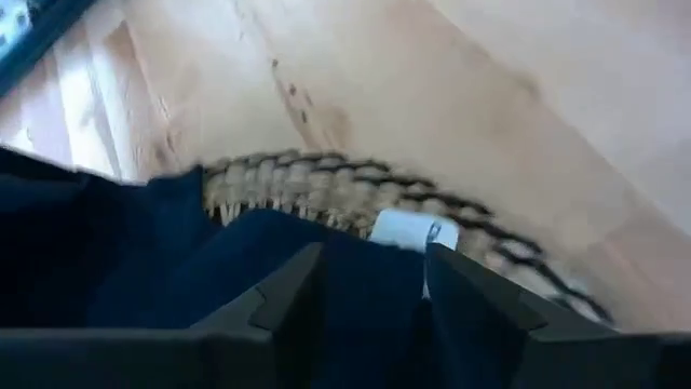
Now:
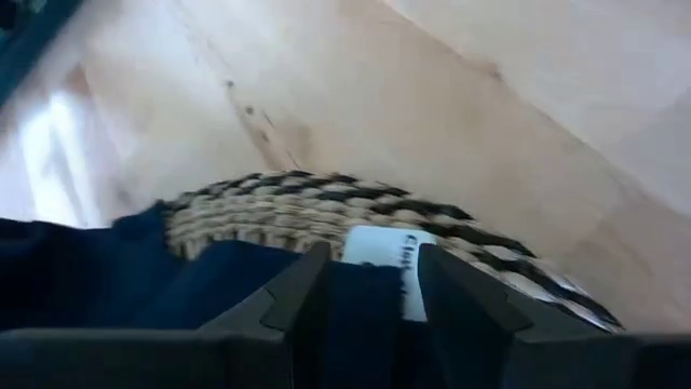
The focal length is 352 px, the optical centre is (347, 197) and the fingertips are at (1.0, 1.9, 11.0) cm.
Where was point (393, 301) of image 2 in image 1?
[414, 282]
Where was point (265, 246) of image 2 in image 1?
[298, 218]
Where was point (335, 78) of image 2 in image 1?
[377, 70]
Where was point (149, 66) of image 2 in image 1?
[195, 34]
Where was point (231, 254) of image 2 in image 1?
[268, 221]
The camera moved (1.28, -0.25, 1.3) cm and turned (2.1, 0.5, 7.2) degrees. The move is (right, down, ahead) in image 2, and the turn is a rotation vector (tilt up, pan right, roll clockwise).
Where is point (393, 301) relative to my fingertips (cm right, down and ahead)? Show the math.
Same point in image 1: (414, 282)
Lens distortion: small
Without the rotation = (414, 282) rotated by (-2.1, -0.5, -7.2) degrees = (422, 287)
Disparity in x = 422 − 393 = 29 px
Pixels from centre = 422 − 347 = 75 px
Depth = (focal length × move right − pixels from centre × move ahead) / disparity = (352 × 1.28 − 75 × 1.3) / 29 = (450.56 − 97.5) / 29 = 353.06 / 29 = 12.2 cm
Right of the camera = (x − centre x) × depth / focal length = (393 − 347) × 12.2 / 352 = 1.6 cm
Down from the camera = (y − centre y) × depth / focal length = (301 − 197) × 12.2 / 352 = 3.6 cm
From the fingertips = (right, down, depth) − fingertips = (1.6, 3.6, 12.2) − (1.0, 1.9, 11.0) = (0.6, 1.7, 1.2) cm
Between the fingers? no
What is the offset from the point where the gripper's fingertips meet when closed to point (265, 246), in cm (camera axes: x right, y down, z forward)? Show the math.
Same point in image 1: (298, 218)
Lens distortion: small
Without the rotation = (298, 218) rotated by (-2.1, -0.5, -7.2) degrees = (299, 237)
Disparity in x = 299 − 265 = 34 px
Pixels from centre = 299 − 347 = -48 px
Depth = (focal length × move right − pixels from centre × move ahead) / disparity = (352 × 1.28 − (-48) × 1.3) / 34 = (450.56 − (-62.4)) / 34 = 512.96 / 34 = 15.1 cm
Right of the camera = (x − centre x) × depth / focal length = (265 − 347) × 15.1 / 352 = -3.5 cm
Down from the camera = (y − centre y) × depth / focal length = (246 − 197) × 15.1 / 352 = 2.1 cm
From the fingertips = (right, down, depth) − fingertips = (-3.5, 2.1, 15.1) − (1.0, 1.9, 11.0) = (-4.5, 0.2, 4.1) cm
Between the fingers? no
